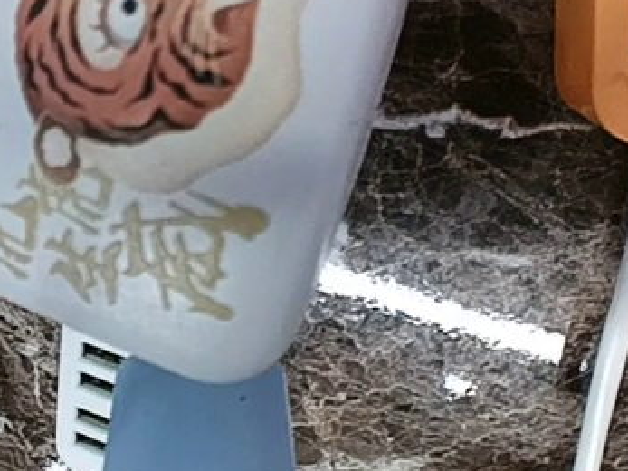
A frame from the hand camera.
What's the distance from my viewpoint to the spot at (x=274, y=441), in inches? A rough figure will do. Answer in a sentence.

The distance from the camera to the spot at (x=274, y=441) is 3 in.

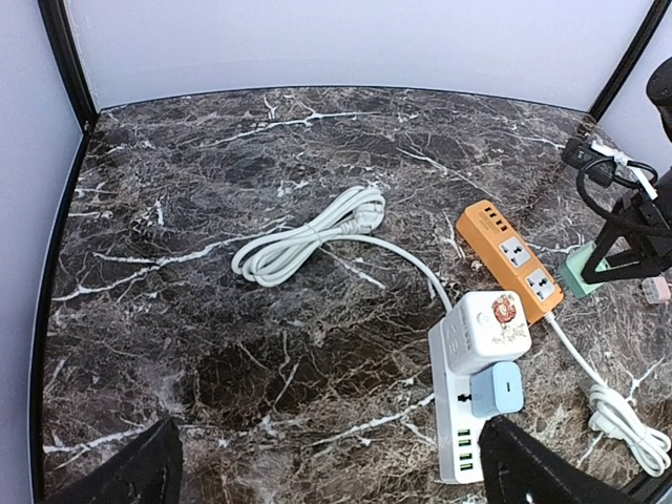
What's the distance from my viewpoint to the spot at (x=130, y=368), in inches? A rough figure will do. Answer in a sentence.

The distance from the camera to the spot at (x=130, y=368) is 12 in.

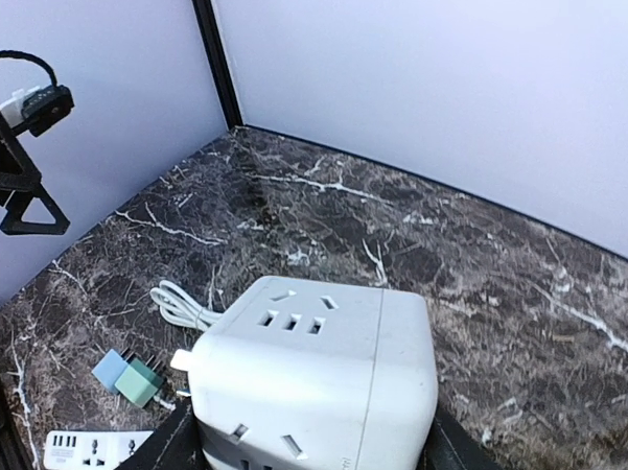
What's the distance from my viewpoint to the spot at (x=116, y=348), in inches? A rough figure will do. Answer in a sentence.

The distance from the camera to the spot at (x=116, y=348) is 16 in.

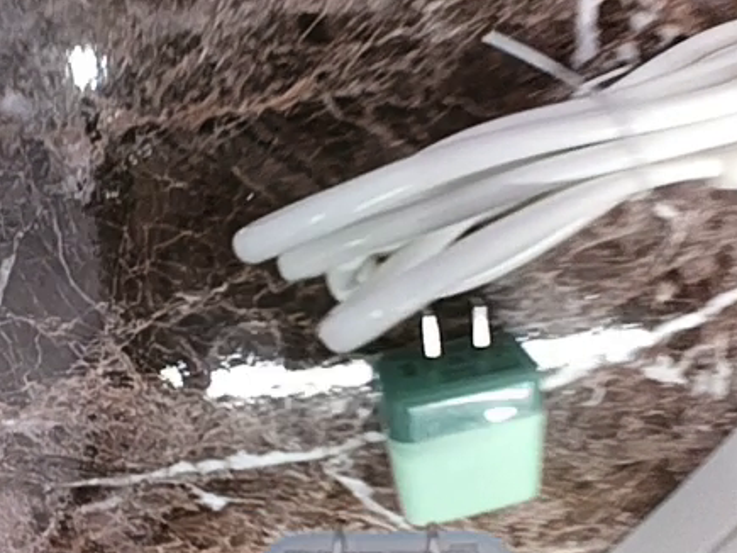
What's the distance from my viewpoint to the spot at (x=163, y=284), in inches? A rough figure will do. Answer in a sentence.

The distance from the camera to the spot at (x=163, y=284) is 6 in.

